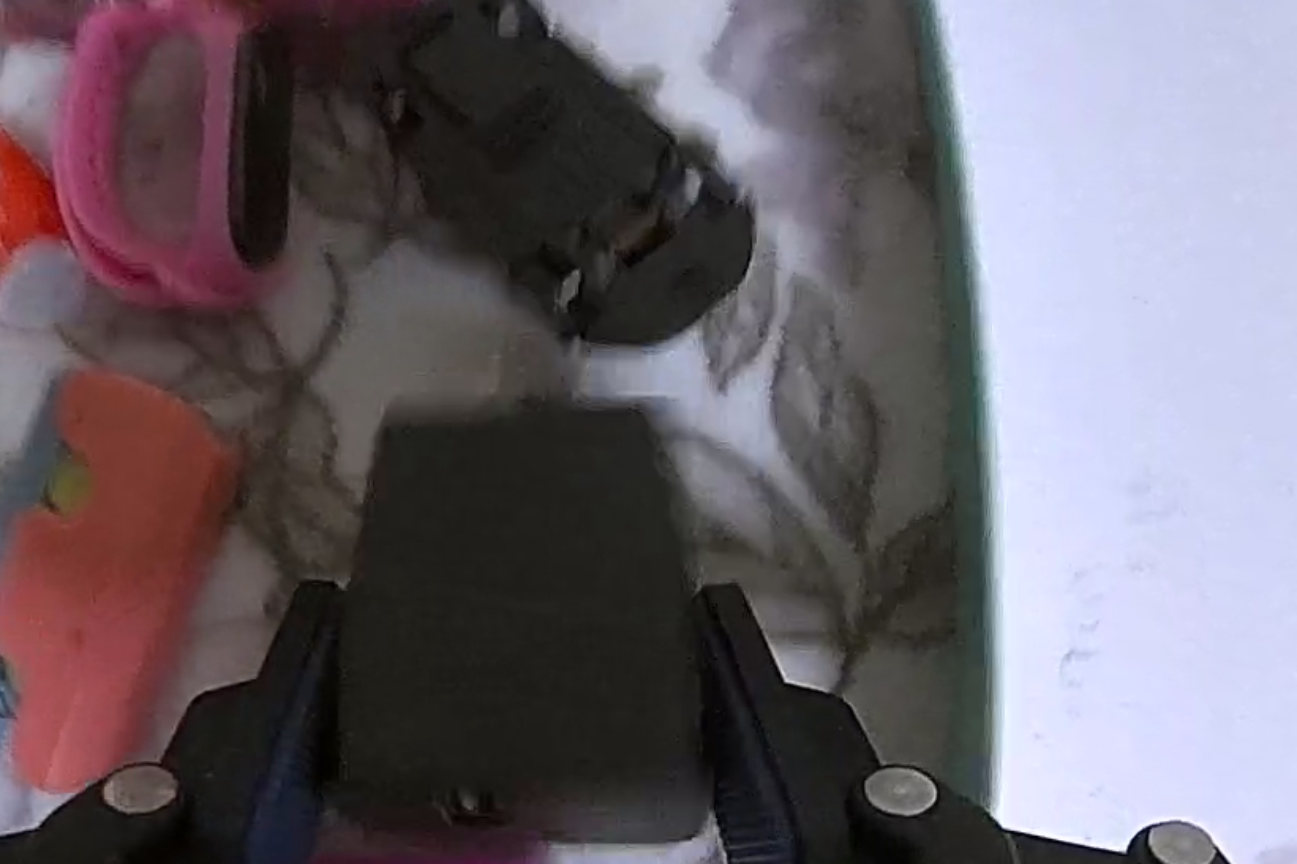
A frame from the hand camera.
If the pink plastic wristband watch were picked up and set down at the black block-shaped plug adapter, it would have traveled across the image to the right.
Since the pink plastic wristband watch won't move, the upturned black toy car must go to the left in the image to meet it.
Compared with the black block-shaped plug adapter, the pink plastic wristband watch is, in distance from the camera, farther.
